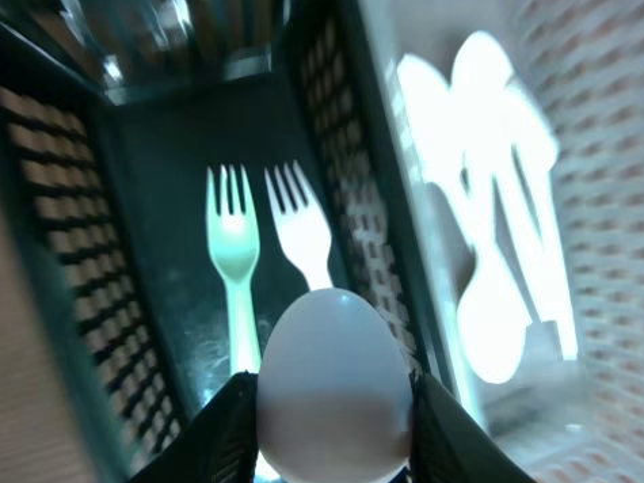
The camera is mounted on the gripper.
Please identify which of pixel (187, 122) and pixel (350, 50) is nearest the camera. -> pixel (350, 50)
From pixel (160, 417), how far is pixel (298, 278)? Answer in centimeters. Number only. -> 9.2
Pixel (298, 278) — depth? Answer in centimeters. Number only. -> 23.4
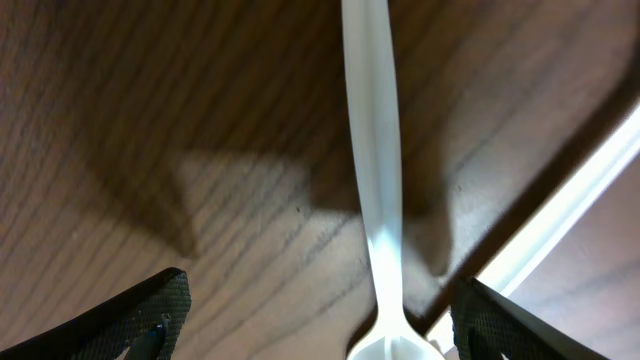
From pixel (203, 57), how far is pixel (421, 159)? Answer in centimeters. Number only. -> 6.1
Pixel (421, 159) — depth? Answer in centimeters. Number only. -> 8.6
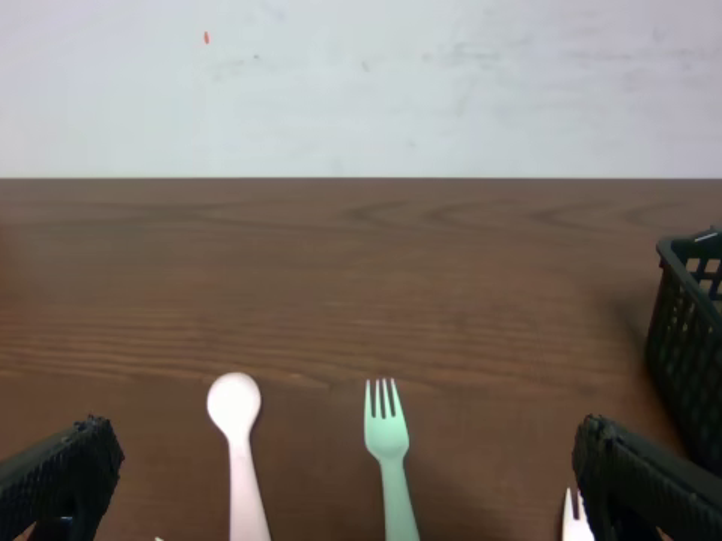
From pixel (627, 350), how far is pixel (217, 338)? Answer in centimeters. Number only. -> 30.0
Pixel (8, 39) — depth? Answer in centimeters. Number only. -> 52.9
